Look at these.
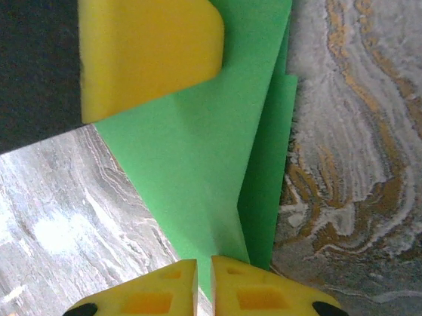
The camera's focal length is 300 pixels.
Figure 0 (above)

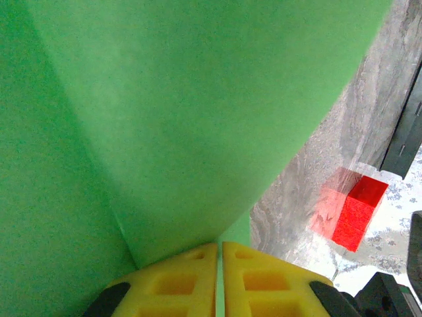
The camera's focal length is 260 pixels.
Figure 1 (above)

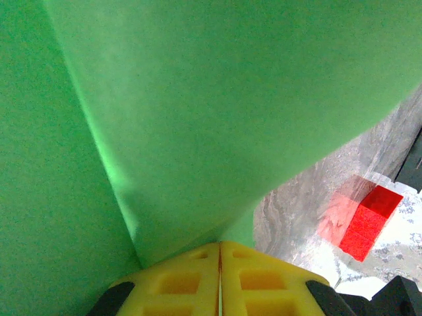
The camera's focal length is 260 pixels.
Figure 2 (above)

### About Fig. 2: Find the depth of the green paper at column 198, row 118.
5.9 cm

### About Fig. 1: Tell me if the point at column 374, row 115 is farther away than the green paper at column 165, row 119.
Yes

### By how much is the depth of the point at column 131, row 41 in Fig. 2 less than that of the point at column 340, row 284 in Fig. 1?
63.9 cm

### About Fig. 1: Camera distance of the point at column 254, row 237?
12.9 cm

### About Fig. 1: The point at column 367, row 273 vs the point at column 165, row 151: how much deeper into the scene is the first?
58.1 cm

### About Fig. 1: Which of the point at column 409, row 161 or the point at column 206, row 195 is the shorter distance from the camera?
The point at column 206, row 195

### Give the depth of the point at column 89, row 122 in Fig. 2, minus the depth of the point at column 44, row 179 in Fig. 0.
-11.2 cm

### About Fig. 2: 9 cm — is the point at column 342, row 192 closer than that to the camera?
No

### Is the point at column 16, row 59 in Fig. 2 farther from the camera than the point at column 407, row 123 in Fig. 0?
No

